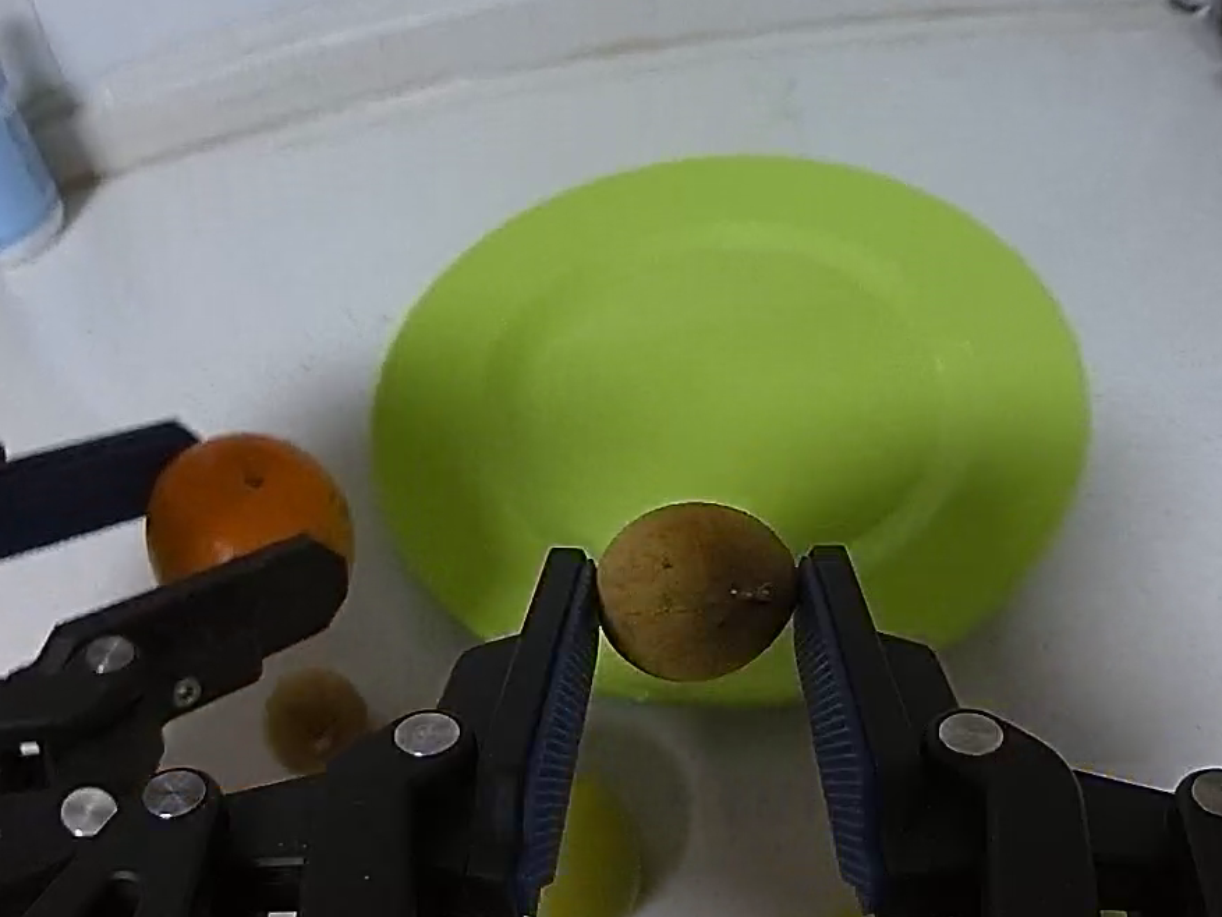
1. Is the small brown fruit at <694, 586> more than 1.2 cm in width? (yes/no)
yes
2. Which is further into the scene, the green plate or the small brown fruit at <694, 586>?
The green plate is further.
